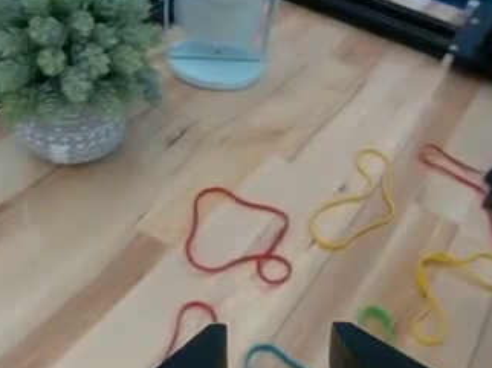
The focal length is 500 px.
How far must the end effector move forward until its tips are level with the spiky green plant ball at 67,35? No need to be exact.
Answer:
27 cm
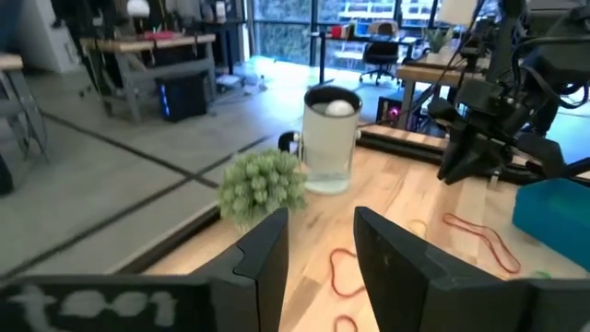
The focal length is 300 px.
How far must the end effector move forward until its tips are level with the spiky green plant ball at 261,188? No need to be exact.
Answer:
29 cm
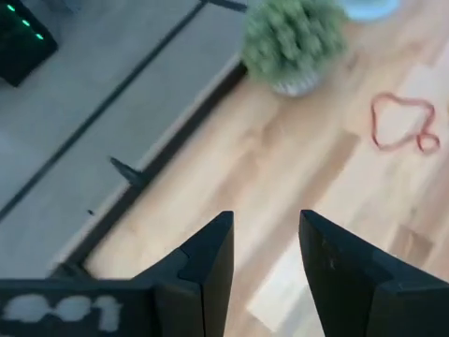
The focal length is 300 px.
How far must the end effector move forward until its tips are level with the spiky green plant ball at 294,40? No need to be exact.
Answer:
31 cm
